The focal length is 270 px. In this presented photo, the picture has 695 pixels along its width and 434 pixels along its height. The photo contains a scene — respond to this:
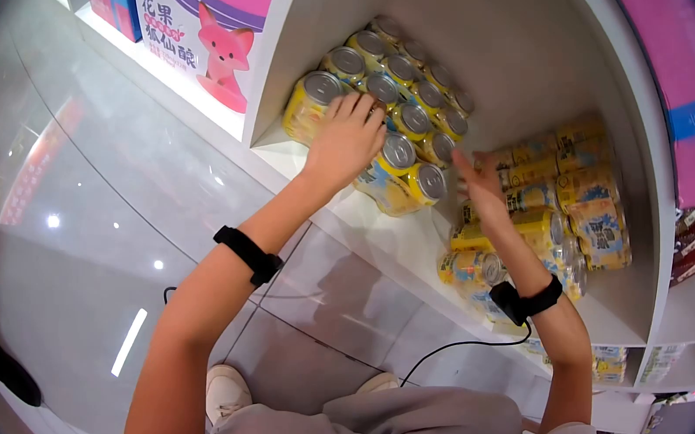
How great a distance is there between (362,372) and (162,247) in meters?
0.497

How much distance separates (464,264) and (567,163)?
0.856 ft

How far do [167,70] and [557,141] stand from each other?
0.724 metres

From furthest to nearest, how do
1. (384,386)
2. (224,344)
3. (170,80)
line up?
(384,386), (224,344), (170,80)

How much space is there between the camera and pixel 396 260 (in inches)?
18.42

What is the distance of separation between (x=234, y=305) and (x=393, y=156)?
262 mm

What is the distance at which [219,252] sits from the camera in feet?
0.763

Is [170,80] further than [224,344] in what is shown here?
No

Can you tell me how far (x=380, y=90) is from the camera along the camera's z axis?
36.1cm

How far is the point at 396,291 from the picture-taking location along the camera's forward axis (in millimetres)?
580

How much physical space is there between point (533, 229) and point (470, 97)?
287 mm

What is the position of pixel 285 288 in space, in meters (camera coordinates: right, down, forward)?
(-0.117, 0.136, 0.488)

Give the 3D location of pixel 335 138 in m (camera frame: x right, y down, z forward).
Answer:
(-0.014, -0.091, 0.304)

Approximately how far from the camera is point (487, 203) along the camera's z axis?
0.932 ft

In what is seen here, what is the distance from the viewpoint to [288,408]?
0.473 meters

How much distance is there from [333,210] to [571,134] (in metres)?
0.462

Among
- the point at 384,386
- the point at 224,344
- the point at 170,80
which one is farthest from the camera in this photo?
the point at 384,386

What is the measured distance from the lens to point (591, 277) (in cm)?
37.9

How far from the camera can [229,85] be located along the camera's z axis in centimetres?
31.5

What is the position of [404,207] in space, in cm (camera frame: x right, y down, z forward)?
(8.5, -1.4, 40.1)

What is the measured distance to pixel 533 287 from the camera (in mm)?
255
